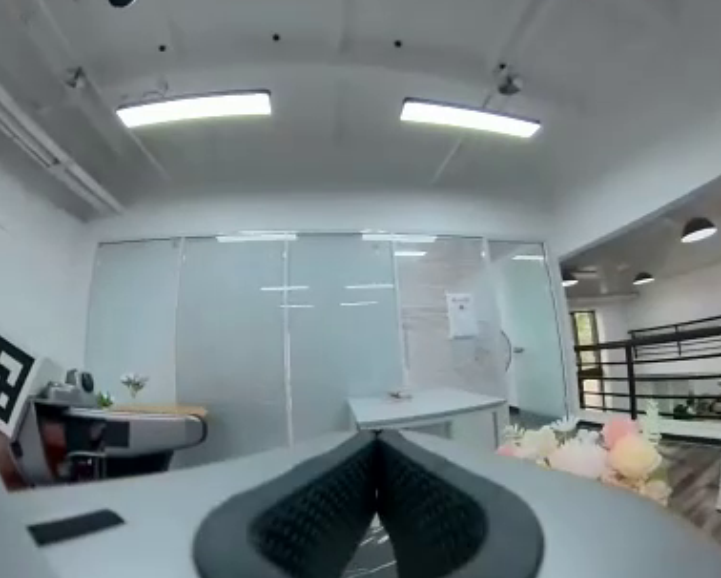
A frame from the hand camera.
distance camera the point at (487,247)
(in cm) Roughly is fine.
312 cm

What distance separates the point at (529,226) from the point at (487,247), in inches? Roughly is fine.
31 in

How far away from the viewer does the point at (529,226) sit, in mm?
3289 mm

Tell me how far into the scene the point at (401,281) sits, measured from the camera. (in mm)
2915 mm

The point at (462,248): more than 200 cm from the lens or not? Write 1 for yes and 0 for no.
1

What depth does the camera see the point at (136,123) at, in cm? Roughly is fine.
171 cm

